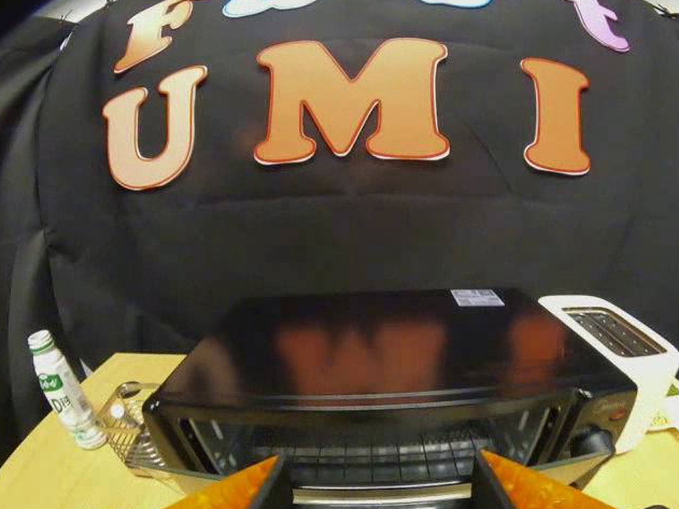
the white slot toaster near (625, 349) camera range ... 26.1cm
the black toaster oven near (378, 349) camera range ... 23.3cm
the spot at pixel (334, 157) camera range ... 61.9cm
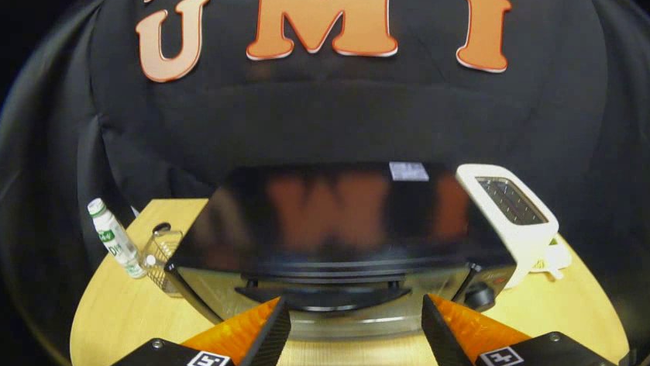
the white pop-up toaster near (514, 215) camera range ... 27.7cm
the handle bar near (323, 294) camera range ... 17.2cm
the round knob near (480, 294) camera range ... 18.0cm
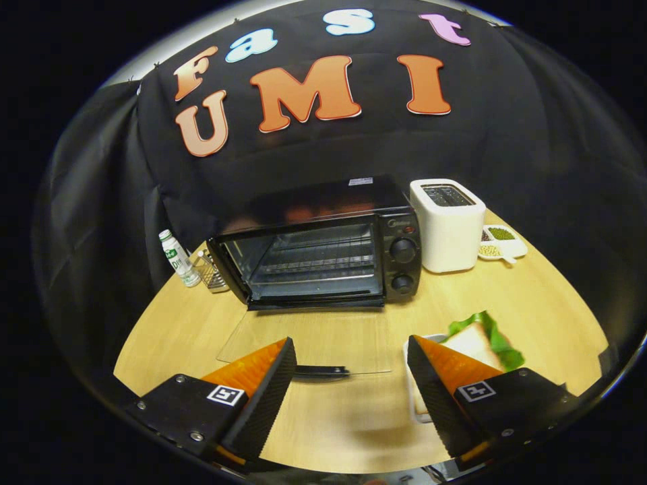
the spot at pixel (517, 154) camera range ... 52.2cm
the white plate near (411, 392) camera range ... 20.0cm
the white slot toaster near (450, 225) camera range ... 33.6cm
